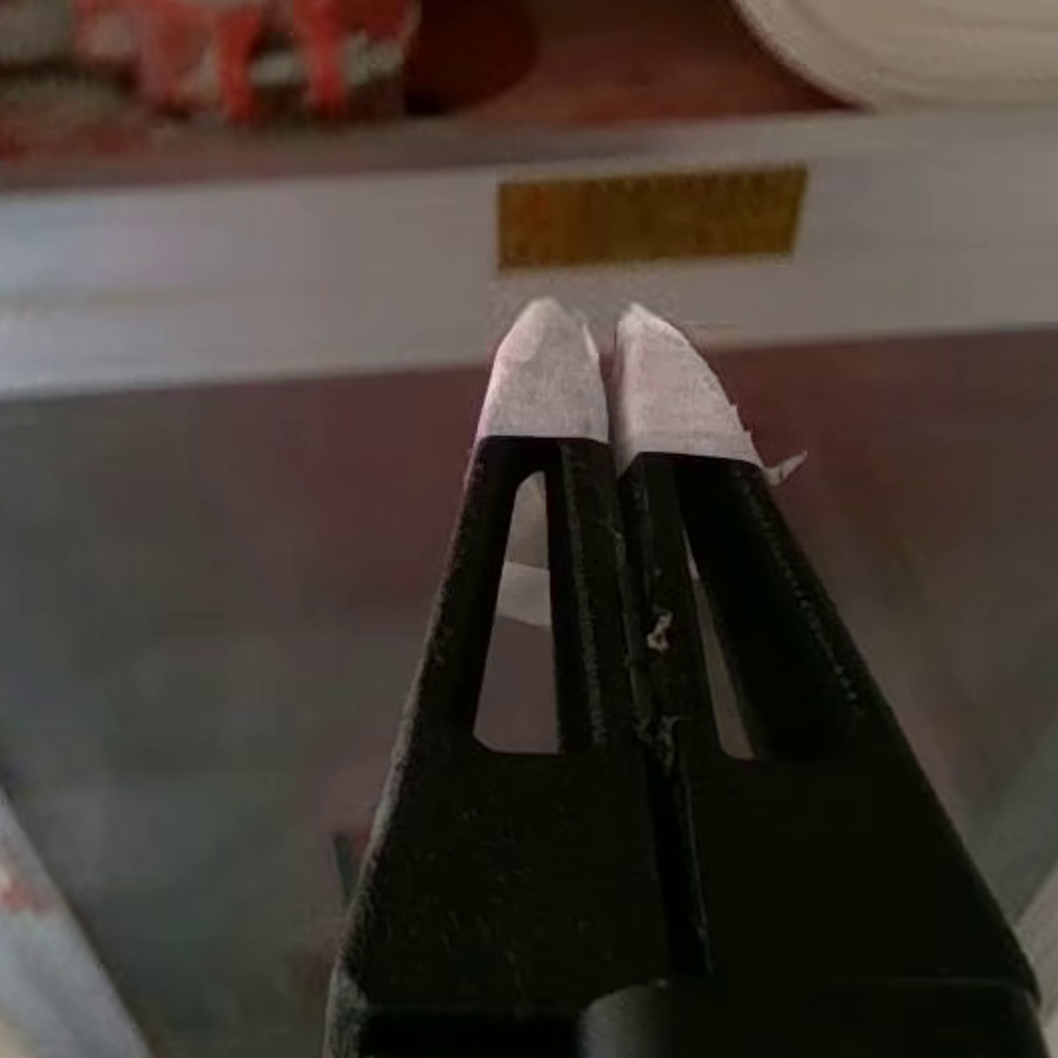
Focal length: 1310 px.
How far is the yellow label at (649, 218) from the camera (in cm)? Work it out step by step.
Physical size ≈ 9.1 cm
Endpoints: (496, 227), (799, 211)
Size in pixels = √((799 - 496)² + (227 - 211)²) = 303 px
Distance = focal length · physical size / size in pixels = 1310 · 9.1 / 303 = 39.3 cm
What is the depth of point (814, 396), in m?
0.46
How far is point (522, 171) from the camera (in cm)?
37.6
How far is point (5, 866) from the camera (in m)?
0.65
